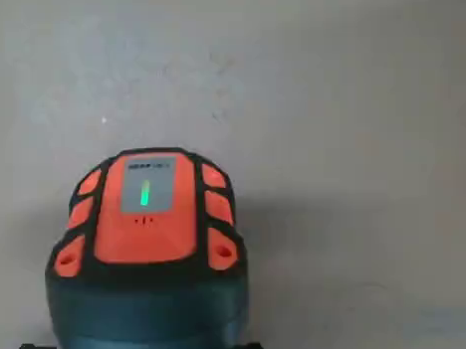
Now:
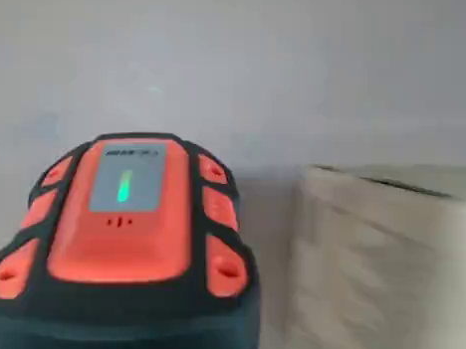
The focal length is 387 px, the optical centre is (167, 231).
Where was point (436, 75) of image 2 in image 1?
out of view
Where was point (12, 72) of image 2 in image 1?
out of view
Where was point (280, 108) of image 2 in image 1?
out of view
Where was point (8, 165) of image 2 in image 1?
[33, 25]
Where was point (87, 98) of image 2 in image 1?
out of view
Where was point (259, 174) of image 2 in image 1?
out of view
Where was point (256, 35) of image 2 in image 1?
out of view
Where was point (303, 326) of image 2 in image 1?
out of view
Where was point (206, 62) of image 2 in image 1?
out of view
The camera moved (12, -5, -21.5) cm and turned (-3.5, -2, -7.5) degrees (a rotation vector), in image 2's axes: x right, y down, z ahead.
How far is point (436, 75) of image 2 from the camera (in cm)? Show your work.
Same point in image 1: out of view, so can't triangulate
Depth: about 34.8 cm
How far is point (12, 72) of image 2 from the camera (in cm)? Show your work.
Same point in image 1: out of view, so can't triangulate
Depth: about 37.6 cm
